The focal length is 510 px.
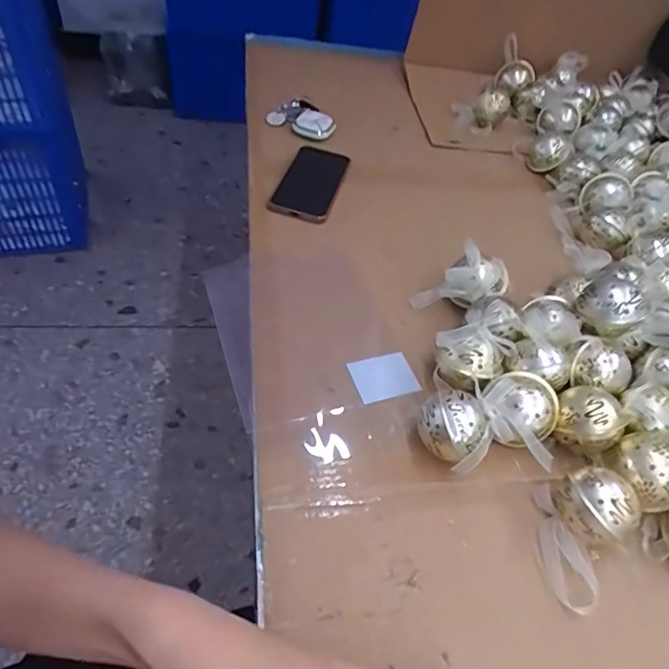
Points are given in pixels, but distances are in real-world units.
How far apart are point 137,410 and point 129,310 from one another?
36.3cm

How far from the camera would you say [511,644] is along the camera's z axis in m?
0.333

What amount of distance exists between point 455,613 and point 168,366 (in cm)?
119.7

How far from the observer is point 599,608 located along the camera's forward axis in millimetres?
352

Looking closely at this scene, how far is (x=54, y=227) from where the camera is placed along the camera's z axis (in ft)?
5.070

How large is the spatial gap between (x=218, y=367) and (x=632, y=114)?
110.2 cm

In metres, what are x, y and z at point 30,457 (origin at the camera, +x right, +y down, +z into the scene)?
(-0.715, 0.288, 1.188)

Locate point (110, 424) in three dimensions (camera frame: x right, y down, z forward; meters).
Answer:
(-0.560, 0.224, 1.264)

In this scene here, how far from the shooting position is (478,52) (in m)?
0.940

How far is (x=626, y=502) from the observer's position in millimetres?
353

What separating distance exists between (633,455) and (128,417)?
1.165 meters

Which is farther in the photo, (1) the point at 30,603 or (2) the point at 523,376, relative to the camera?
(2) the point at 523,376

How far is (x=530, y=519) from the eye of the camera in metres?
0.387

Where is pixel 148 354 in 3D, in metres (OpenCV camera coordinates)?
(-0.525, 0.057, 1.426)

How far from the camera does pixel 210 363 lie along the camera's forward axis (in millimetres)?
1420

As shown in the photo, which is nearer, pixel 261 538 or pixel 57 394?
pixel 261 538

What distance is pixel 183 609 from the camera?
254mm

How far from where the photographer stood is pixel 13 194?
1.434m

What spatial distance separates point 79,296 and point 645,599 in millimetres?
1585

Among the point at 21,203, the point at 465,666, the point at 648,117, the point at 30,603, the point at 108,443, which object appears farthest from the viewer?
the point at 21,203

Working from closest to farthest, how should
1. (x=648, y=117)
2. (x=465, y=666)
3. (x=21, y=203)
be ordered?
(x=465, y=666) → (x=648, y=117) → (x=21, y=203)

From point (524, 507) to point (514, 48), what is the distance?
85.0 centimetres

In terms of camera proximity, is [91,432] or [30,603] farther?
[91,432]
